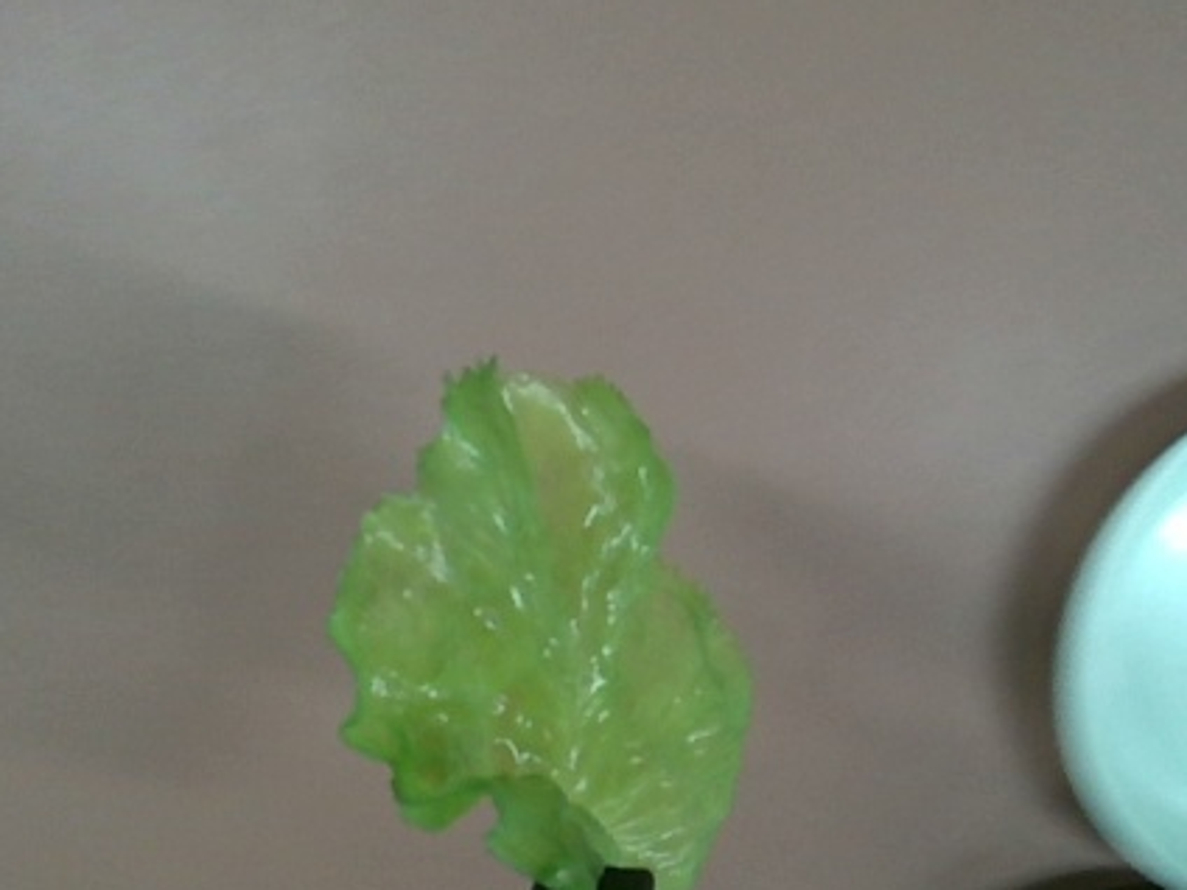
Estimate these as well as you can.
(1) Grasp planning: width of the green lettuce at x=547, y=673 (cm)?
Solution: 7.0 cm
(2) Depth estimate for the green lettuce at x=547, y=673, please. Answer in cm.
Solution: 17.0 cm
